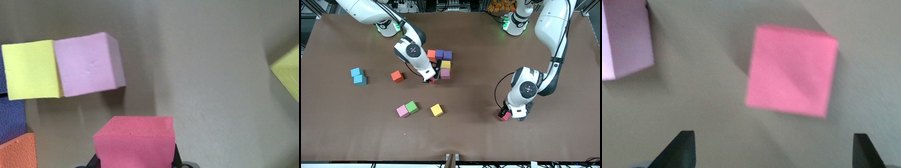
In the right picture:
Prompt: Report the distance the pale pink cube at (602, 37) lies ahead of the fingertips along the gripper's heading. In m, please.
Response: roughly 0.04m

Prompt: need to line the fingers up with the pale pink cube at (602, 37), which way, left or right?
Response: left

